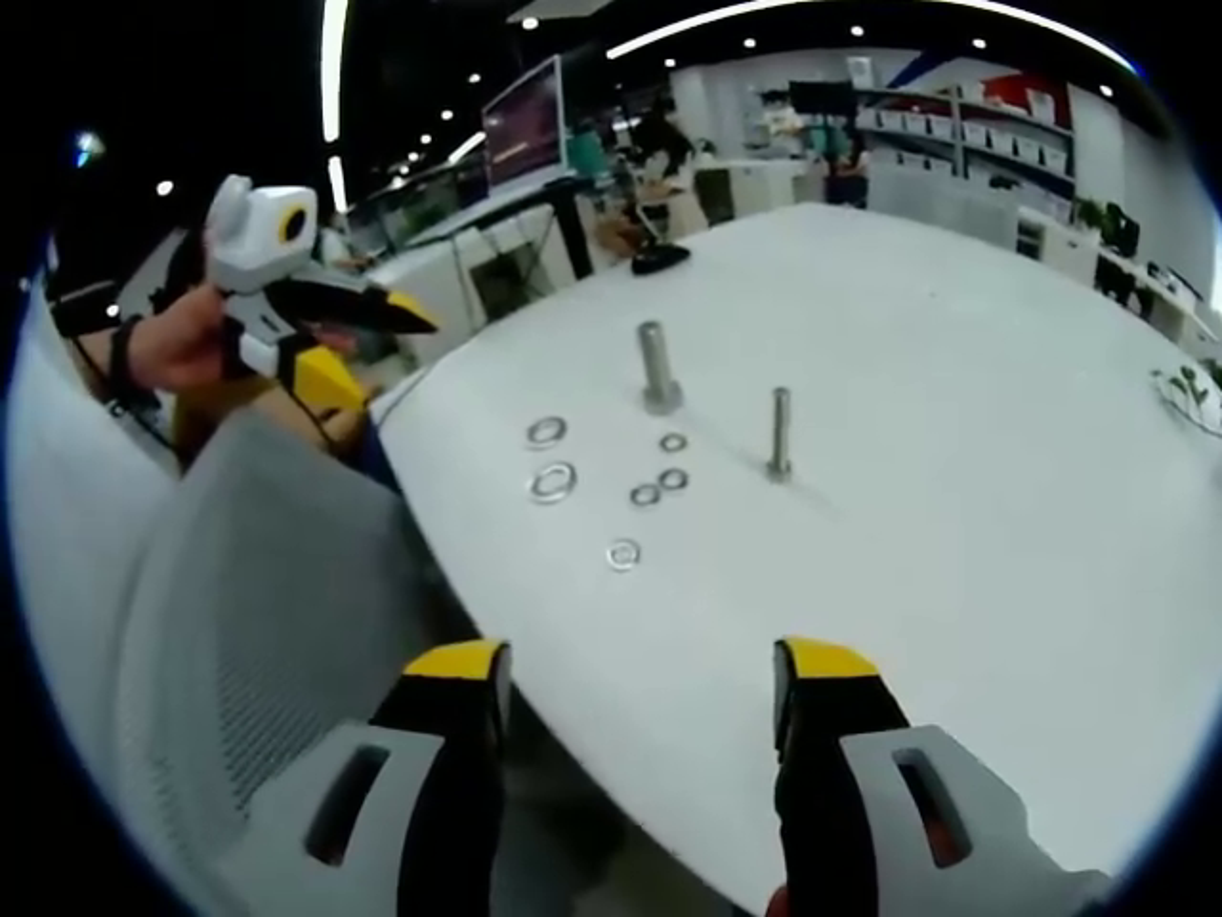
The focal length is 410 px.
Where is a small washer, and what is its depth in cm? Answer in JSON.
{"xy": [554, 482], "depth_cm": 27.6}
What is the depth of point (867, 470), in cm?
21.9
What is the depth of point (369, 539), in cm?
26.4
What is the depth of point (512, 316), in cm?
56.3
